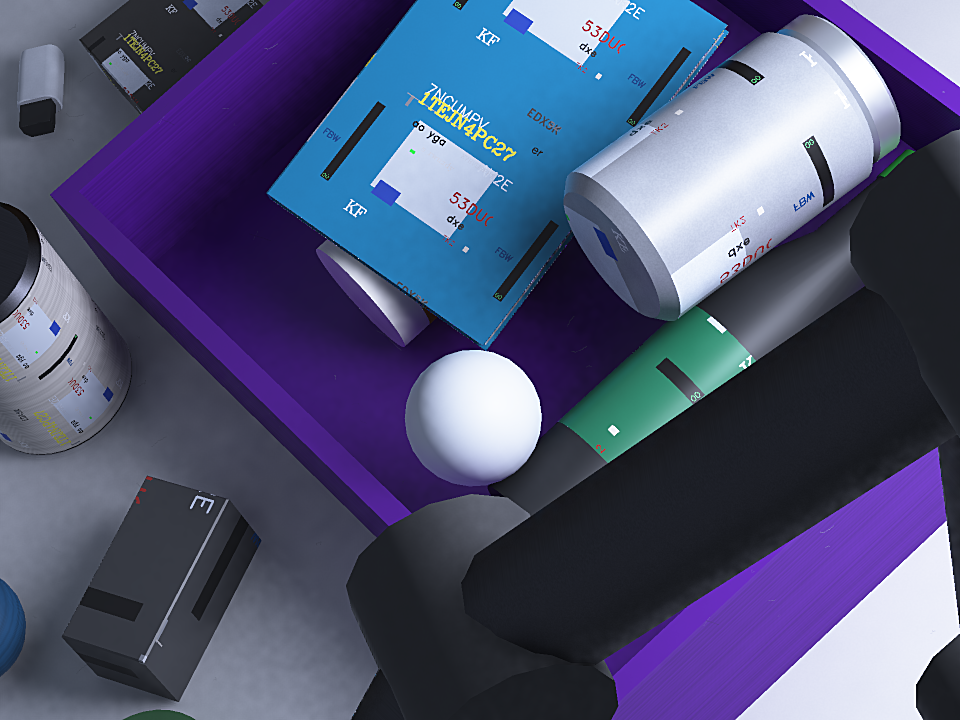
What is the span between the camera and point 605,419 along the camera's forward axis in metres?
1.441

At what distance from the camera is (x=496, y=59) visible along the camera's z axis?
153.4 cm

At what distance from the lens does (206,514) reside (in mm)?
1510

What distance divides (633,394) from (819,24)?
0.568ft

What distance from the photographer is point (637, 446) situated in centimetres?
106.1

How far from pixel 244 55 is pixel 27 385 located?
18.5 cm

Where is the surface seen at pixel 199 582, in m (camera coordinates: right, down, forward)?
(-0.122, 0.097, 1.505)

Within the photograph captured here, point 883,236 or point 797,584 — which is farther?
point 797,584

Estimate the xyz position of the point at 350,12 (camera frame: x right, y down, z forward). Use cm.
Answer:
(-6.1, -16.3, 162.9)

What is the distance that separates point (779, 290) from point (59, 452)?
36.0 cm

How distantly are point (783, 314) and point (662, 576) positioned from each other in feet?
1.342

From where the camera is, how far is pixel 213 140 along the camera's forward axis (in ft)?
5.314

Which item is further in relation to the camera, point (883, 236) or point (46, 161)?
point (46, 161)

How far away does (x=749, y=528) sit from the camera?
3.386ft

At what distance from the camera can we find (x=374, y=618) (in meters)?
1.122

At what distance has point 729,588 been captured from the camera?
136.7 centimetres

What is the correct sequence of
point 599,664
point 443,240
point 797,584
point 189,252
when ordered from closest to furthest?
point 599,664 < point 797,584 < point 443,240 < point 189,252
